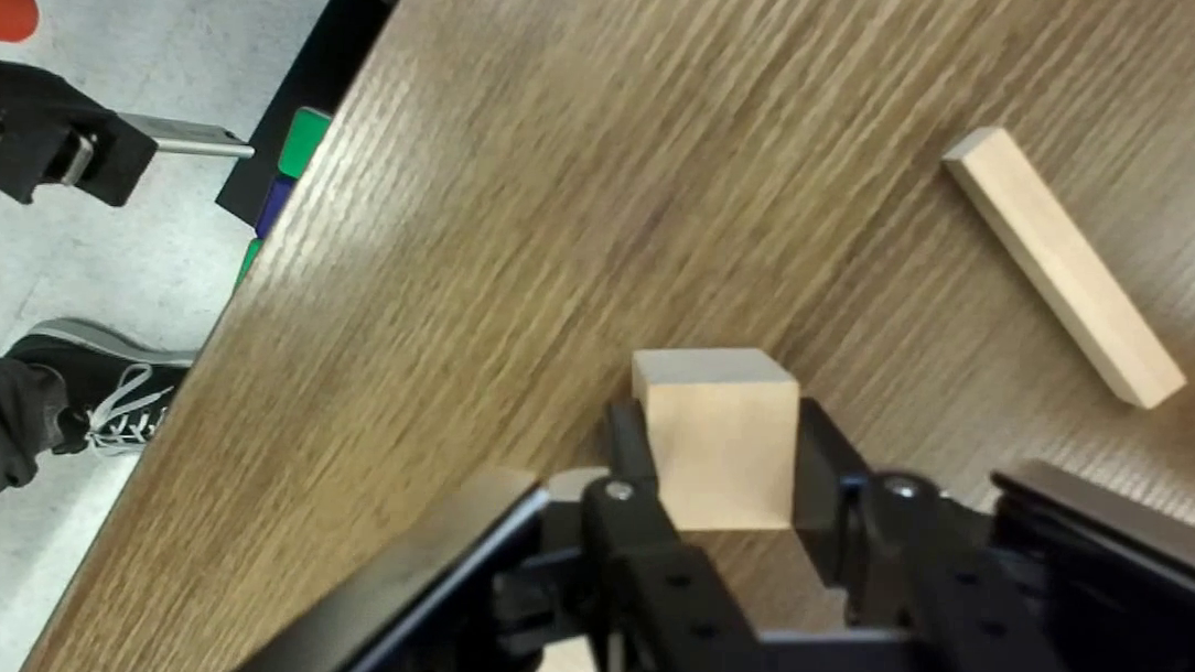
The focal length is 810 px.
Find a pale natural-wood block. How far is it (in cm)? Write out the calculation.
Pixel: (1042, 238)
Edge pixels: (968, 136), (1161, 401)
Size in the image = sqrt((1161 - 968)**2 + (401 - 136)**2) = 328 px
Physical size ~ 7.3 cm
Depth = focal length * physical size / size in the image = 810 * 7.3 / 328 = 18.0 cm
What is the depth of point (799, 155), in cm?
17.5
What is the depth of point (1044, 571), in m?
0.122
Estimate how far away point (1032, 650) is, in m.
0.083
